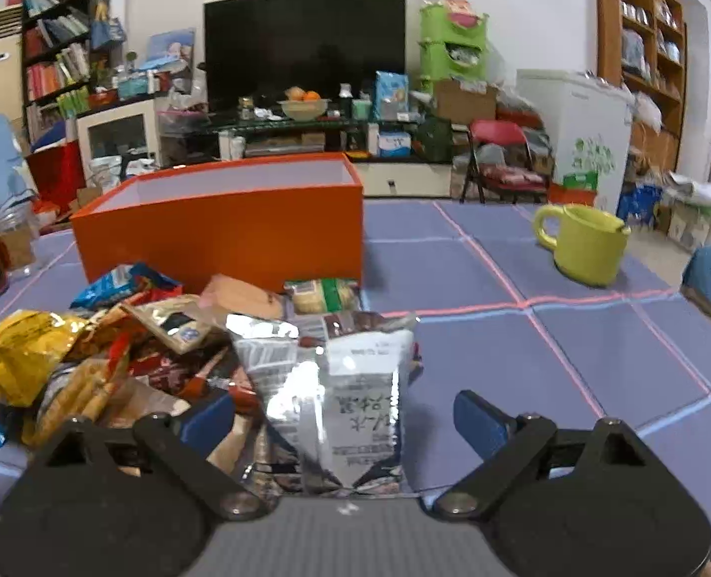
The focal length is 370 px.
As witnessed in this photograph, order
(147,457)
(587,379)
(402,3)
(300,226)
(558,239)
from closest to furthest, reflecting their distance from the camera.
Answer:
(147,457) → (587,379) → (300,226) → (558,239) → (402,3)

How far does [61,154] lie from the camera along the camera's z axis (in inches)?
52.76

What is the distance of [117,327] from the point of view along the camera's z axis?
0.214 meters

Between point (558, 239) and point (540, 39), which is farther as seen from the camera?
point (540, 39)

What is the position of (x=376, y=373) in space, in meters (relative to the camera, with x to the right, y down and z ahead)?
(0.009, 0.035, 0.150)

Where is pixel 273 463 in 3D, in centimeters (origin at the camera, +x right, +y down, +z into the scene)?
(-3.2, 6.7, 13.0)

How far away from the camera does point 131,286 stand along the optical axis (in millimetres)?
261

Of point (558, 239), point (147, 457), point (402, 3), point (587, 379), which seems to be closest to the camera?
point (147, 457)

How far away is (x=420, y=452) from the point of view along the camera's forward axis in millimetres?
197

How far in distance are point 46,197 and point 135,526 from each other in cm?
215.1

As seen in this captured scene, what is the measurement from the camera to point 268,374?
0.486ft

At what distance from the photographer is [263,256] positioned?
0.326 meters

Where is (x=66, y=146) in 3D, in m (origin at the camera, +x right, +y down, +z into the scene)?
(-1.438, -0.729, 1.335)

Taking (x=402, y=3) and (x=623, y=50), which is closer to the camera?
(x=402, y=3)

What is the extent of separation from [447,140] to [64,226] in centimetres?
175.1

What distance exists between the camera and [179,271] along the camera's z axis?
322 millimetres

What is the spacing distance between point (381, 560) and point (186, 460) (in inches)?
1.76

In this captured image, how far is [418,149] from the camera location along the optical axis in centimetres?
157.4

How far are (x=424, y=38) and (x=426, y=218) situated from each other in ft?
5.682

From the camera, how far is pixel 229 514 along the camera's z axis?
0.163 ft

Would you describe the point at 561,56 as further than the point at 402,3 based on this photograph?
Yes

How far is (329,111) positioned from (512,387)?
1632 millimetres

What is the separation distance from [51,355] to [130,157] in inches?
69.62
